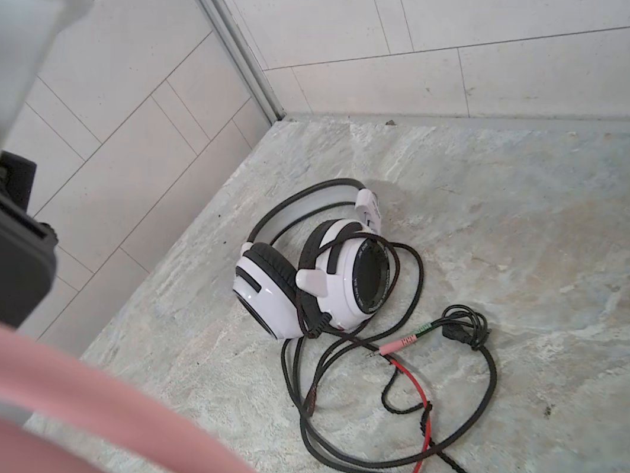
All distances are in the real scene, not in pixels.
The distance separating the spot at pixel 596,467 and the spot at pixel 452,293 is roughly 17 cm.
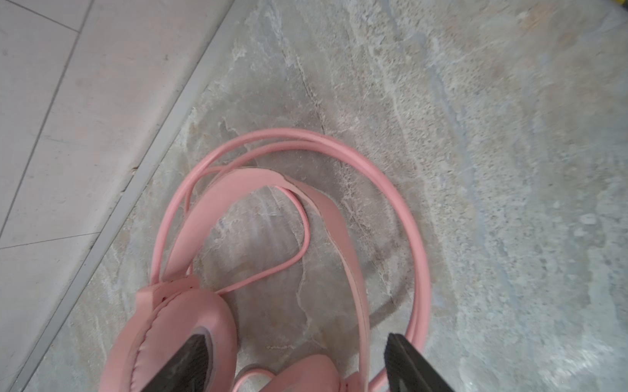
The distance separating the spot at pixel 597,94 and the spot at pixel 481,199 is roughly 7 cm.
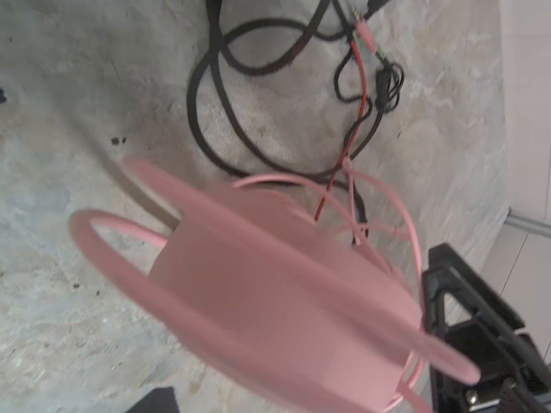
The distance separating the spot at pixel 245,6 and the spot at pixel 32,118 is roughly 13 cm.
